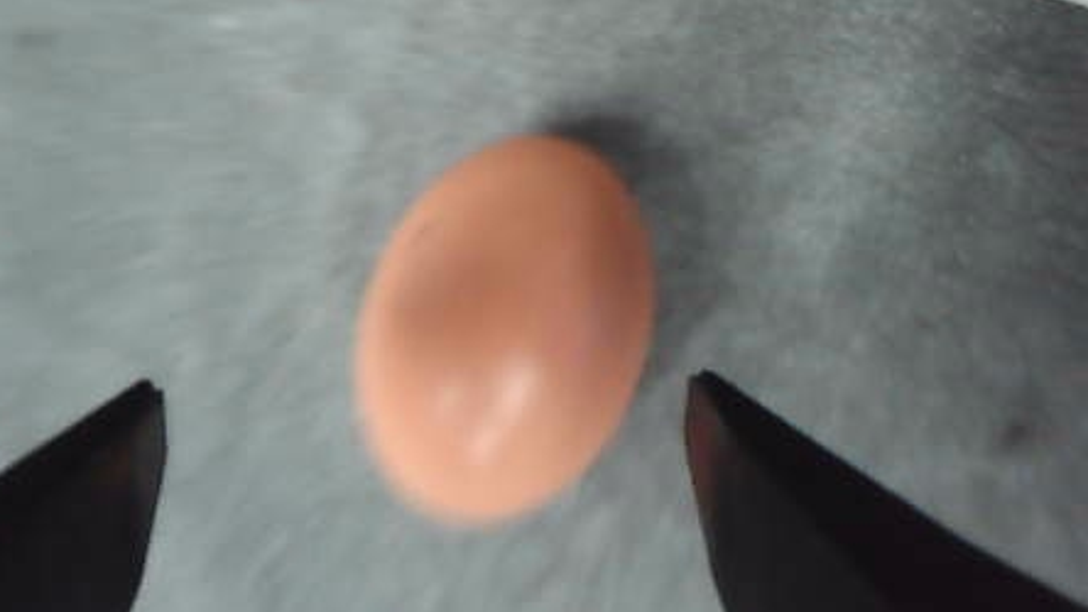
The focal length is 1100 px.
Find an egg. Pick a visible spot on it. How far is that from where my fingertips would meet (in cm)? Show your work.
Where the fingertips would meet: pixel (432, 413), depth ≈ 12.3 cm
Egg: pixel (506, 321), depth ≈ 15.8 cm
Forward = object depth − fingertip depth = 15.8 − 12.3 = 3.5 cm
Right of the fingertips ≈ 1.1 cm
Down from the fingertips ≈ -0.5 cm
Total distance = √(forward² + right² + down²) = √(3.5² + 1.1² + (-0.5)²) = 3.7 cm
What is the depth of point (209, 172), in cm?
21.2
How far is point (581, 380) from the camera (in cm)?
15.9
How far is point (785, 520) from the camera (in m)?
0.094
